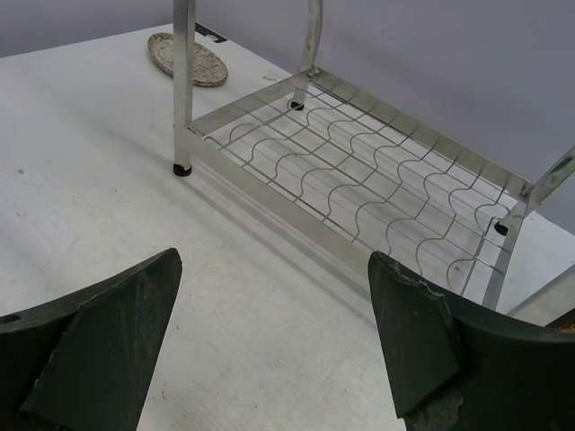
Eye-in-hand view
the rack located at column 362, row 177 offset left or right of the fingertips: Right: 0.114 m.
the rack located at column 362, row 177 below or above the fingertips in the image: Above.
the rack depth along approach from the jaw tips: 0.295 m.
